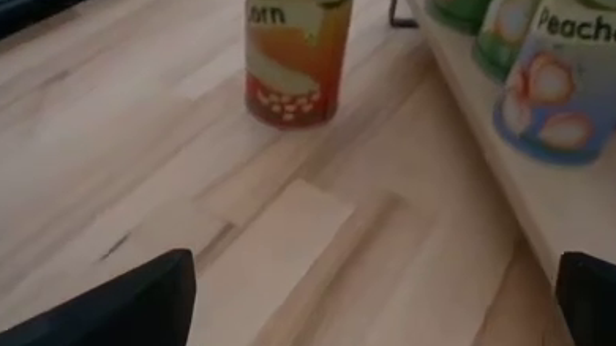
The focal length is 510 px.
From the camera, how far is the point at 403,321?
0.260 m

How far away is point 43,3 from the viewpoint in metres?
0.419

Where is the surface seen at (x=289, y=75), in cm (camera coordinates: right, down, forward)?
(-1.1, -6.1, 32.2)

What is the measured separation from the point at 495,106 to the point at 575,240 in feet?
0.317

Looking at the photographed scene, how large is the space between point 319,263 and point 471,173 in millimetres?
130

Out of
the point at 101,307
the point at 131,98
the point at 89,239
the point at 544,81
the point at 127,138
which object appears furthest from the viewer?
the point at 131,98

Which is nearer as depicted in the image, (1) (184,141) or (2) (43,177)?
(2) (43,177)

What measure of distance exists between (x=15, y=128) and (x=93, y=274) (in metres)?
0.126

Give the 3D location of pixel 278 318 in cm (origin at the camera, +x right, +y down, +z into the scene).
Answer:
(-1.4, 7.3, 25.7)

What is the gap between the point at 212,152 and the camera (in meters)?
0.332

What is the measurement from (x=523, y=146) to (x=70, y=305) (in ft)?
0.860

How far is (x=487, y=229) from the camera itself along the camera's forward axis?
0.308 m

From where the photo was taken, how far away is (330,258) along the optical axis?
0.930 feet

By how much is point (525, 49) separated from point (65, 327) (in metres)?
0.258

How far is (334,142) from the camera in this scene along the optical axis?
34.8cm

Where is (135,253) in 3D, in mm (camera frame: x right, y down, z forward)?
(-91, 43, 276)

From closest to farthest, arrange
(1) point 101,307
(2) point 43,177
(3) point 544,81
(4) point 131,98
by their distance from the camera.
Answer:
(1) point 101,307, (3) point 544,81, (2) point 43,177, (4) point 131,98

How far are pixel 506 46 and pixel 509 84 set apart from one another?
0.148ft

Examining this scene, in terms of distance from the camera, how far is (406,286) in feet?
0.902

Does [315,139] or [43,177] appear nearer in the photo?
[43,177]

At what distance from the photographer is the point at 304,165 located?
0.331 m

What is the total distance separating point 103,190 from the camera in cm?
30.2

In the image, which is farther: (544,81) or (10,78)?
(10,78)
